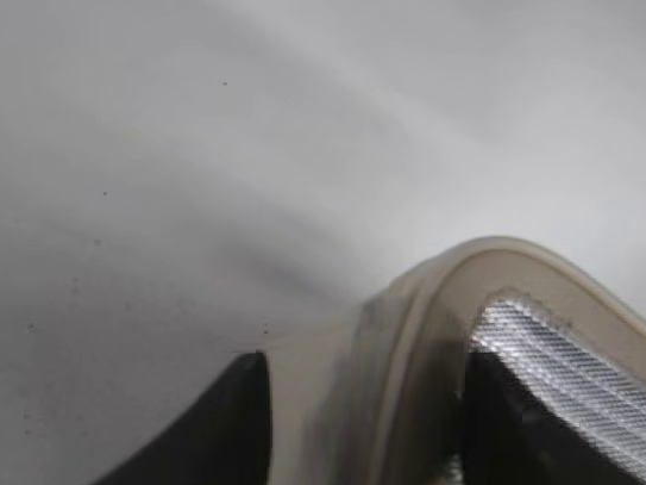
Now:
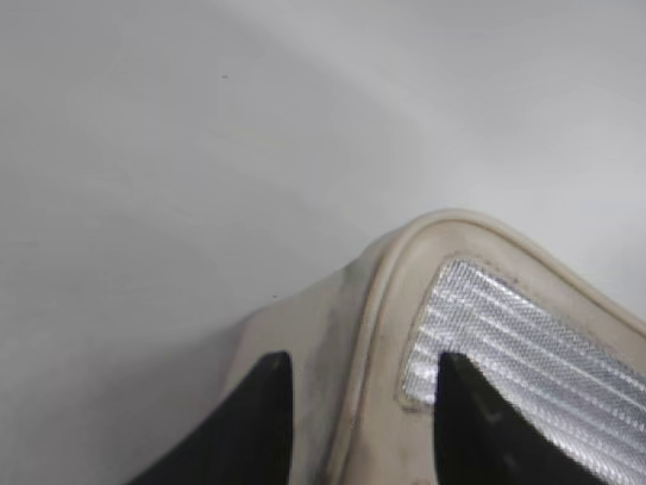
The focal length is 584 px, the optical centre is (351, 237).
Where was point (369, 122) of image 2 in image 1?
[357, 132]
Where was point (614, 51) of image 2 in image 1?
[609, 66]
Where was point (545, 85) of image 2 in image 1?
[541, 98]
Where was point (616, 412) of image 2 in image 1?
out of view
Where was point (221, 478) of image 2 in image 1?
on the gripper
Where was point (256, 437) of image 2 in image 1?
on the gripper
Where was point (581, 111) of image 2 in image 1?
[578, 127]
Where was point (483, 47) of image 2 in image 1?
[477, 55]
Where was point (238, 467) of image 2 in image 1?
on the gripper
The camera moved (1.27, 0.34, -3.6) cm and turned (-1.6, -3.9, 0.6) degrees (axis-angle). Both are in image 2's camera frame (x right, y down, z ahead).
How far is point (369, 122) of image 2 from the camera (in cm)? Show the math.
Same point in image 1: (357, 132)
Lens distortion: small
With the camera's turn undone = (357, 132) rotated by (1.6, 3.9, -0.6) degrees = (396, 114)
Parallax in x = 396 − 369 = 27 px
Pixels from centre = 396 − 351 = 45 px
Depth = (focal length × move right − pixels from centre × move ahead) ÷ parallax = (584 × 1.27 − 45 × (-3.6)) ÷ 27 = (741.68 − (-162)) ÷ 27 = 903.68 ÷ 27 = 33.5 cm
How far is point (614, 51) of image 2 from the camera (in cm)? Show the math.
Same point in image 1: (609, 66)
Lens distortion: small
With the camera's turn undone = (609, 66) rotated by (1.6, 3.9, -0.6) degrees = (659, 39)
Parallax in x = 659 − 614 = 45 px
Pixels from centre = 659 − 351 = 308 px
Depth = (focal length × move right − pixels from centre × move ahead) ÷ parallax = (584 × 1.27 − 308 × (-3.6)) ÷ 45 = (741.68 − (-1108.8)) ÷ 45 = 1850.48 ÷ 45 = 41.1 cm
